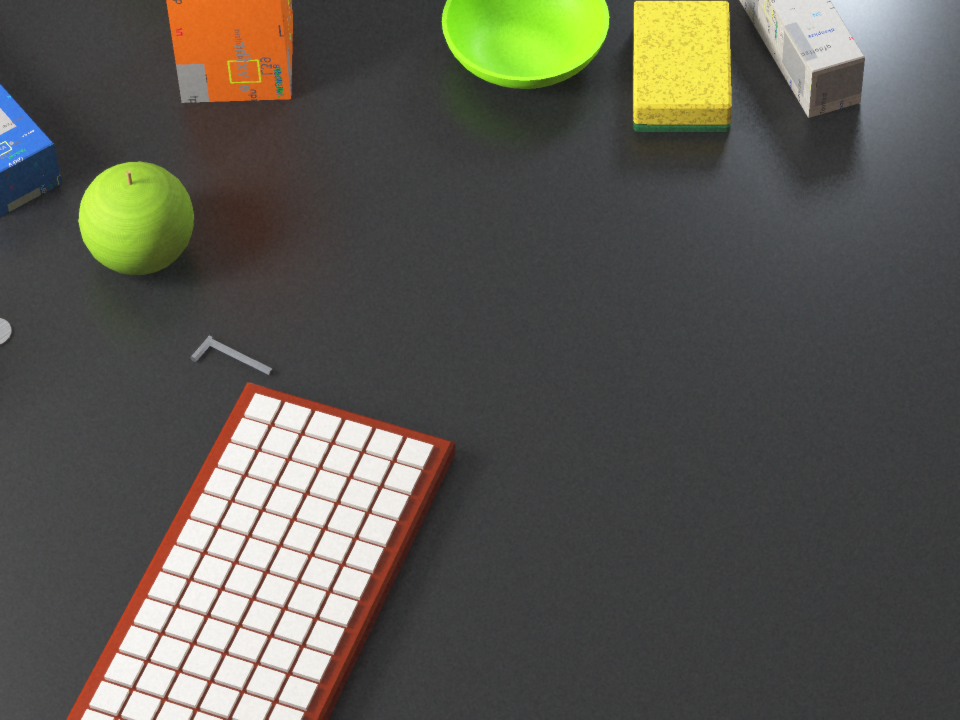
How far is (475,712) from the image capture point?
1.696m

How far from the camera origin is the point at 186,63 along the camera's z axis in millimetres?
1952

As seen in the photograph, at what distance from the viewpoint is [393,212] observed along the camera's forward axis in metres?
1.920

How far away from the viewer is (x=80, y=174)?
1946mm

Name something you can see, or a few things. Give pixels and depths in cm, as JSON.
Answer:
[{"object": "bowl", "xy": [525, 38], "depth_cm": 200.2}]

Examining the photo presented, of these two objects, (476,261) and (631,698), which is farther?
(476,261)

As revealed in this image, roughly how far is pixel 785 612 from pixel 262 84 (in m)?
0.498

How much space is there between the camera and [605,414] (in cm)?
181.9

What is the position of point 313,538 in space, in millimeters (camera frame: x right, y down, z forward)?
(-93, 100, 1750)

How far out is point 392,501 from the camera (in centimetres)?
176.4

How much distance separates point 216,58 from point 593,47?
238 millimetres

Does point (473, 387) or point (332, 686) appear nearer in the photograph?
point (332, 686)

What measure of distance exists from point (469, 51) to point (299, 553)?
403mm

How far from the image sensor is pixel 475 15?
2.007 metres

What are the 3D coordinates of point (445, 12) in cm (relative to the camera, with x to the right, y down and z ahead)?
(-2.2, -22.0, 198.3)

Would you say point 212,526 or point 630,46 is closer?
point 212,526

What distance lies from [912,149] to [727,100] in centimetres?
11.9

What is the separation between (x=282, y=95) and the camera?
1.977 m
